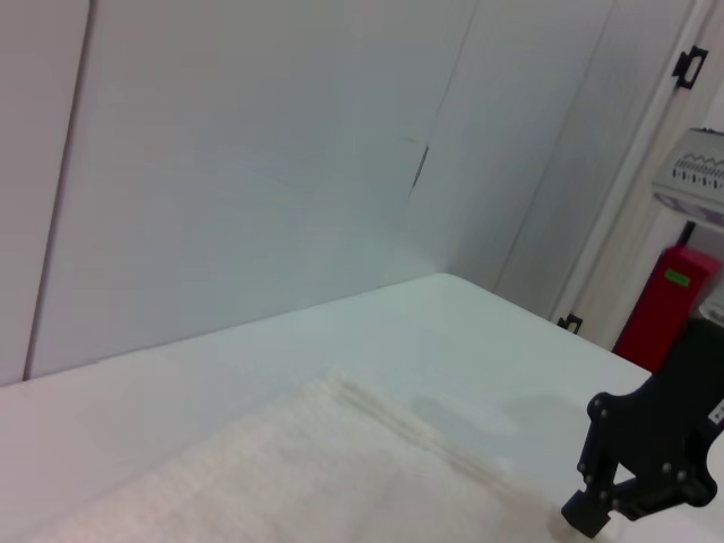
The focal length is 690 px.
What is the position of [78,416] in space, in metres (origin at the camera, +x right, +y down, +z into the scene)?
(-0.156, 0.081, 0.394)

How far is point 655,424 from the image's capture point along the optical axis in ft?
1.253

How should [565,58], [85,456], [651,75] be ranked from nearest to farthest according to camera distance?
[85,456], [565,58], [651,75]

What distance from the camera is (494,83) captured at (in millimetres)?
734

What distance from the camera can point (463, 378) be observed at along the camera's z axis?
603 millimetres

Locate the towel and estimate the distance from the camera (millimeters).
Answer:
(283, 476), 397 millimeters

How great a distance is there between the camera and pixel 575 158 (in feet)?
3.558

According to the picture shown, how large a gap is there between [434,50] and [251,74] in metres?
0.224

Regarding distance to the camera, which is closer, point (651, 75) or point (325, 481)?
point (325, 481)

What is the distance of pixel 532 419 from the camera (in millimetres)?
569

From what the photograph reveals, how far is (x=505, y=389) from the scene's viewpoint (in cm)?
60.7

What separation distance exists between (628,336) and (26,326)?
6.677ft

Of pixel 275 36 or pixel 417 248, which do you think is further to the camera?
pixel 417 248

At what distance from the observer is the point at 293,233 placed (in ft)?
1.849

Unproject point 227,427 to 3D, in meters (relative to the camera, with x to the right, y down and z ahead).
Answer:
(-0.078, 0.094, 0.426)

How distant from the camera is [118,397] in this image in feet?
1.389

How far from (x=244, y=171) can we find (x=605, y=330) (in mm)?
1766

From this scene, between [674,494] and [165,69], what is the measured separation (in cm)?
35.8
